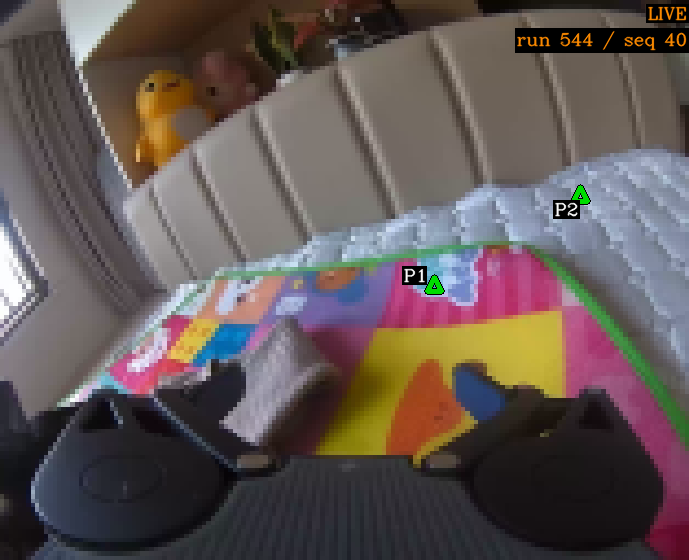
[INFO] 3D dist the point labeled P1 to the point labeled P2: 320 millimeters
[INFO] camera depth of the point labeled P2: 404 millimeters
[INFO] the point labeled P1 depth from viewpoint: 353 millimeters
